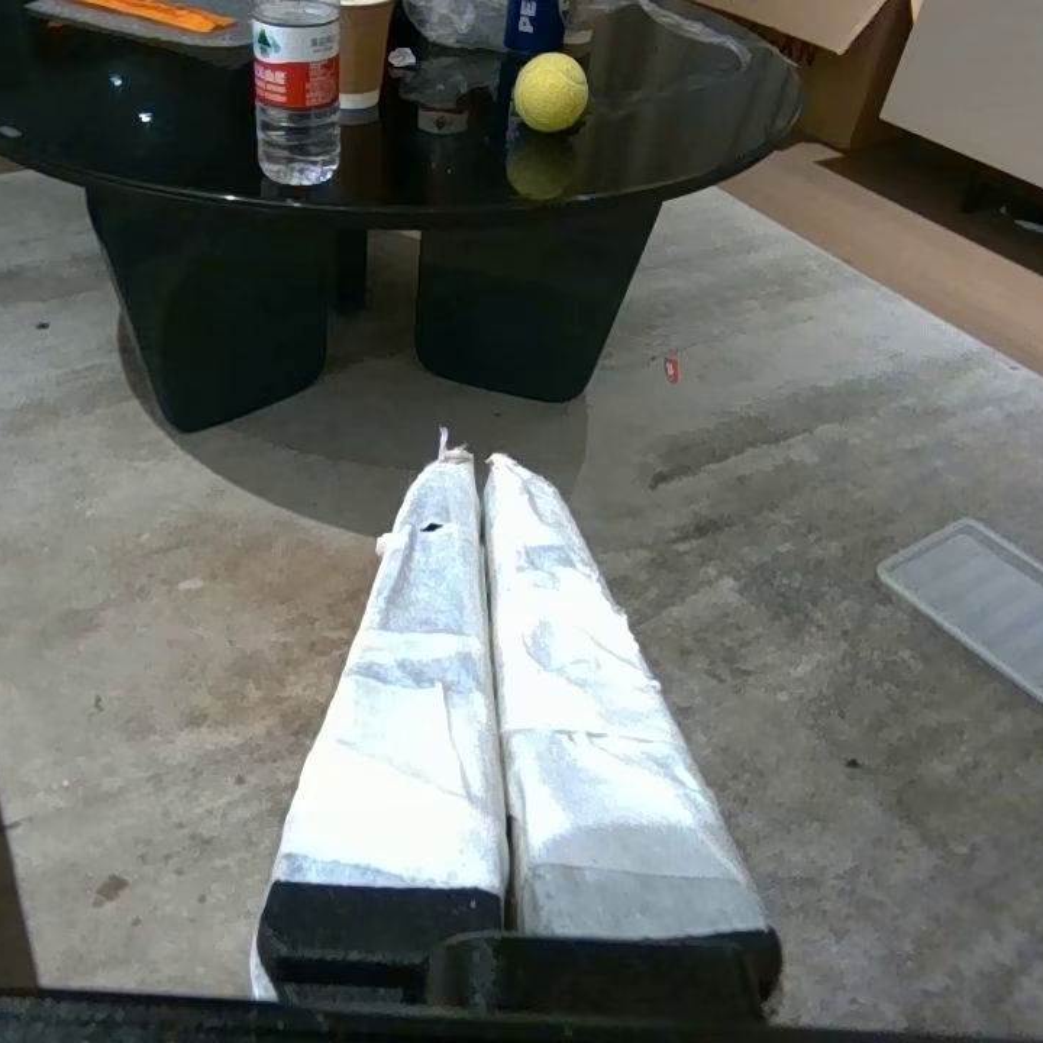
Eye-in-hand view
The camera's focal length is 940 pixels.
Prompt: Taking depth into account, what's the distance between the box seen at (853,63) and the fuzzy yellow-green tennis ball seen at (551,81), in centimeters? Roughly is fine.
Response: 154

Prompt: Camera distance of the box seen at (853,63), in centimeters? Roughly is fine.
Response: 195

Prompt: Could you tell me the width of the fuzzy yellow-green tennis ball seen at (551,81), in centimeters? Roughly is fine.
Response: 6

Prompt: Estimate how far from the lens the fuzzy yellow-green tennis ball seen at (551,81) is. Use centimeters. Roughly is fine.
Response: 81

